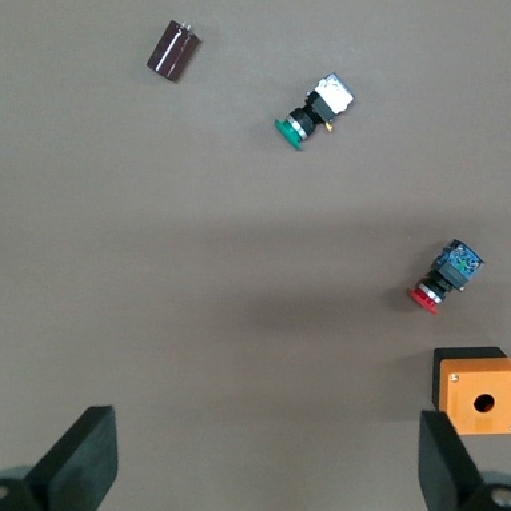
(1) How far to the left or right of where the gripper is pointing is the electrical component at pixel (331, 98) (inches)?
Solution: Right 1.5 inches
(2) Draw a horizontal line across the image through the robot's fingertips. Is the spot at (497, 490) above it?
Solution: No
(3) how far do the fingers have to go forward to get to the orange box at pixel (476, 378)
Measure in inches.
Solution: Roughly 13.8 inches
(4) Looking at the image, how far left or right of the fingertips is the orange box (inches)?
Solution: Right 7.4 inches
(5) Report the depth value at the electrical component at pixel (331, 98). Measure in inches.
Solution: Roughly 19.9 inches
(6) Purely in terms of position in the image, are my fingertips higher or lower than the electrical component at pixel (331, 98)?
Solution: Lower
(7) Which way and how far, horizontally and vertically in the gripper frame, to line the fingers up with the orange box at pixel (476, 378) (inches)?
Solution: Right 7.4 inches and down 5.1 inches
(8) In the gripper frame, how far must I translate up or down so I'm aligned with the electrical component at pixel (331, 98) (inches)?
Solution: Up 5.9 inches
